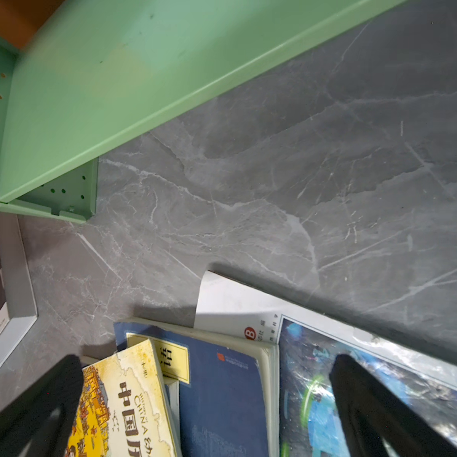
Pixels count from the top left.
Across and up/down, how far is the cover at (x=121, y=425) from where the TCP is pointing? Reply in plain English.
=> In the wrist camera view, aligning the jaws with the cover at (x=121, y=425) takes a move of 8.4 cm to the left and 20.4 cm down.
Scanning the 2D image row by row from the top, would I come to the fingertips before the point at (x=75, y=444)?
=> Yes.
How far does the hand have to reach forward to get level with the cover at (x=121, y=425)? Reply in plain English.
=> Only counting the approach direction, the cover at (x=121, y=425) is forward of the fingertip plane by 8.5 cm.
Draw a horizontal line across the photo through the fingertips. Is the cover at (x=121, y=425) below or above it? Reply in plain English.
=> The cover at (x=121, y=425) appears below the fingertips in the photo.
